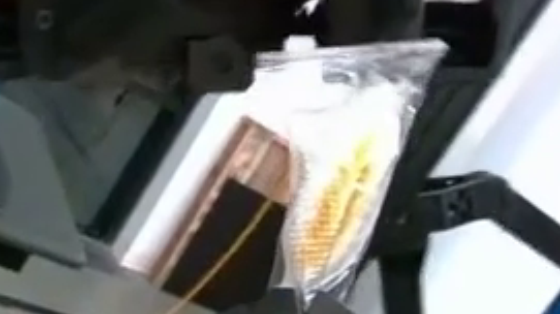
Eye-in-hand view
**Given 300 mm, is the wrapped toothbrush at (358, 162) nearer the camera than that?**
Yes.

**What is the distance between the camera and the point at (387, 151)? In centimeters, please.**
Approx. 11.4 cm.

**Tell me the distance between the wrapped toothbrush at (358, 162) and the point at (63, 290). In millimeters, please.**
Approx. 2997 mm.

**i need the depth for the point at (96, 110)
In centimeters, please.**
Approx. 353.6 cm.

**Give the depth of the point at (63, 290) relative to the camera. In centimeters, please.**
Approx. 288.1 cm.

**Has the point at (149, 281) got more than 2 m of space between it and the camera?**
Yes.

